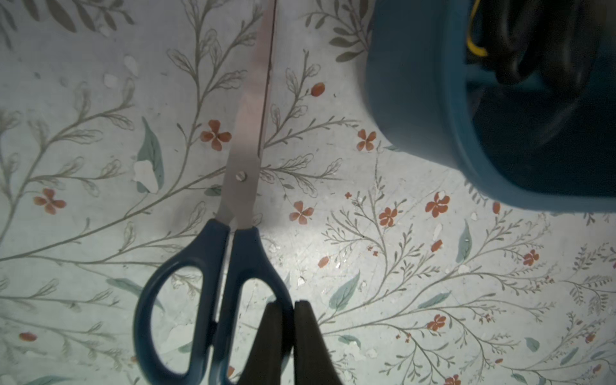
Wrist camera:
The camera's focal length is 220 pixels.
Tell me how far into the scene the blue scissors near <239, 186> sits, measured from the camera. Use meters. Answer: Somewhere near 0.114 m.
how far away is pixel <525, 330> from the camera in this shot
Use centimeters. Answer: The camera is 18.1 cm from pixel <525, 330>.
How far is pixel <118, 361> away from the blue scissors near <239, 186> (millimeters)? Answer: Close to 132 mm.
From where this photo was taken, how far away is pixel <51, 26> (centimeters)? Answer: Depth: 9.0 cm.
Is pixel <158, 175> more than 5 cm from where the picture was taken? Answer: yes
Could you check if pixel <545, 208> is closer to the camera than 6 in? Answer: yes
